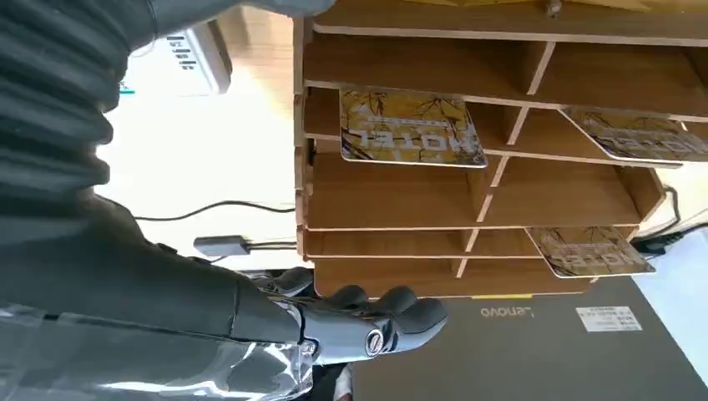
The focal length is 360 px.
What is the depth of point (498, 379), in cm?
35.8
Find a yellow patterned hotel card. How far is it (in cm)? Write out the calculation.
Location: (411, 128)
Endpoints: (340, 123), (475, 130)
Size in the image = √((475 - 340)² + (130 - 123)²) = 135 px
Actual size ≈ 5.3 cm
Depth = focal length × actual size / size in the image = 360 × 5.3 / 135 = 14.1 cm
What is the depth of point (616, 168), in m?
0.23
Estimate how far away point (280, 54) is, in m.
0.23
